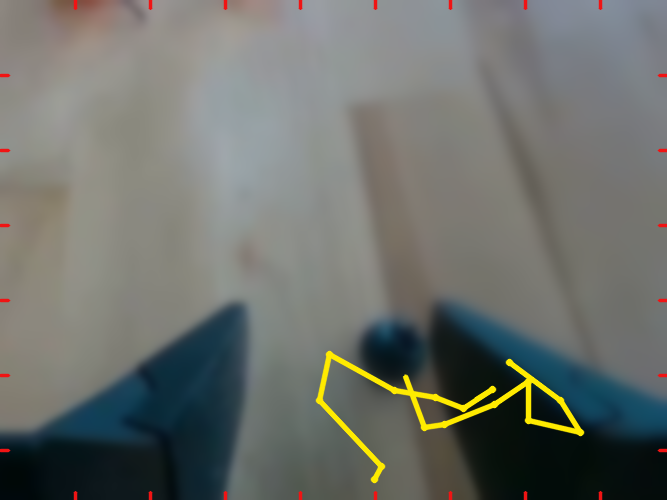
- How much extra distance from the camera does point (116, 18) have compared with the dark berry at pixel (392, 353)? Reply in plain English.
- 5.8 cm more distance.
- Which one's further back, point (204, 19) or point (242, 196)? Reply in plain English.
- point (204, 19)
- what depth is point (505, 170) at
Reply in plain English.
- It's roughly 14.8 cm from the lens.
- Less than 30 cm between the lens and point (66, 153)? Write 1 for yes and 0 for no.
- 1
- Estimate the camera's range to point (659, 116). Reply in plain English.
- The depth is 15.4 cm.
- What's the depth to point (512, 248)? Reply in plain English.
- The camera is 13.8 cm from point (512, 248).
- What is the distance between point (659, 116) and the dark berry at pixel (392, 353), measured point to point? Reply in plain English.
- Roughly 10.7 cm in a straight line.
